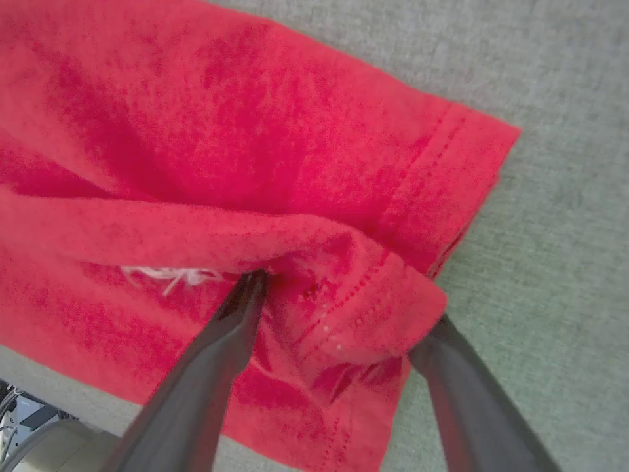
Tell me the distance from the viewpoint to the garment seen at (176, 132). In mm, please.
about 98 mm
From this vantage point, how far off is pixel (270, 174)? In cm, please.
about 9.4 cm
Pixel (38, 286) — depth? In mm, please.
about 134 mm
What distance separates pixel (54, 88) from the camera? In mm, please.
about 103 mm
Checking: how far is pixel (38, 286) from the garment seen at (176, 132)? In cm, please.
about 9.6 cm
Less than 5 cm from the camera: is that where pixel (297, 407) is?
no
